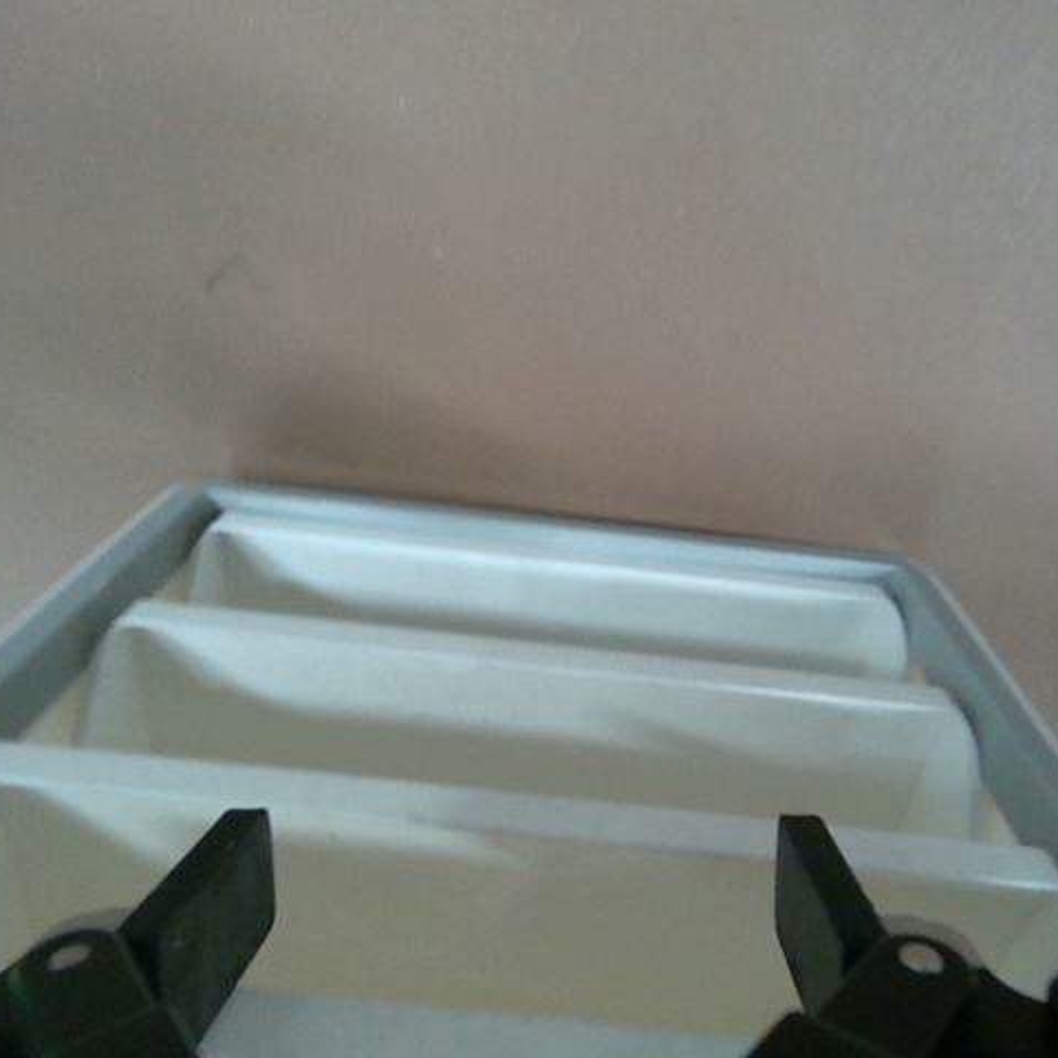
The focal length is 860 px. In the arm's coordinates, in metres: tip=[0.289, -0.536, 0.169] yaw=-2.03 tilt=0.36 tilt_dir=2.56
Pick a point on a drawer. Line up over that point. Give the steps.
Drawer: pixel (508, 882)
Where the gripper would land: (572, 502)
Error right in the image ~ -0.007 m
Error up in the image ~ -0.022 m
Image right, in the arm's axes = (cos(yaw), sin(yaw)) = (cos(-2.03), sin(-2.03)) = (-0.443, -0.896)
Image up, in the arm's axes = (-sin(yaw), cos(yaw)) = (0.896, -0.443)
Move = error right * image right + error up * image up = -0.007 * (-0.443, -0.896) + (-0.022) * (0.896, -0.443) = (-0.017, 0.016) m
New position = tip + move = (0.289, -0.536) + (-0.017, 0.016) = (0.272, -0.520) m
Distance to move = sqrt((-0.017)**2 + 0.016**2) = 0.023 m
Already lined up (within 0.02 m)? 0.023 >= 0.02, so no
